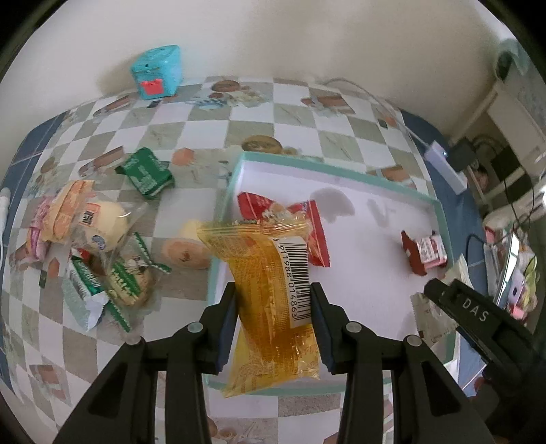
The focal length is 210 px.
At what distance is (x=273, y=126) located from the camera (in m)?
0.28

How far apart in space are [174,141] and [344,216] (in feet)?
0.80

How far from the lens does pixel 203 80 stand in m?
0.31

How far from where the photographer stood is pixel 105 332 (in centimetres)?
15.3

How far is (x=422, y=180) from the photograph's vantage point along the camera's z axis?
0.29m

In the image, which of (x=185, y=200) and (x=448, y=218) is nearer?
(x=185, y=200)

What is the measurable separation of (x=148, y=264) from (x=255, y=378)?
0.465 ft

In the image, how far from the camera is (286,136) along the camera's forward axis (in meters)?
0.27

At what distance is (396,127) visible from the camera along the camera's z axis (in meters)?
0.33

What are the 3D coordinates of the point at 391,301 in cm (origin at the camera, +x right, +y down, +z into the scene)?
(13.7, 7.6, 20.4)

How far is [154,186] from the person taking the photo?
19.4cm

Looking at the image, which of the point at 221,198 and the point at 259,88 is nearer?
the point at 221,198

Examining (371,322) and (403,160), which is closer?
(371,322)

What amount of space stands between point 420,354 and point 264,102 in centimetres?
36.5

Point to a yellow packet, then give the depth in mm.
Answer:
[273, 301], 102 mm

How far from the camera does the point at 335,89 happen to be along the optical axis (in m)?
0.33

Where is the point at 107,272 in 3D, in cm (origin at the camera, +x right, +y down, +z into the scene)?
(-16.0, 3.7, 15.6)

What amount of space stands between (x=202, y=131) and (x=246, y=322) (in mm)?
259
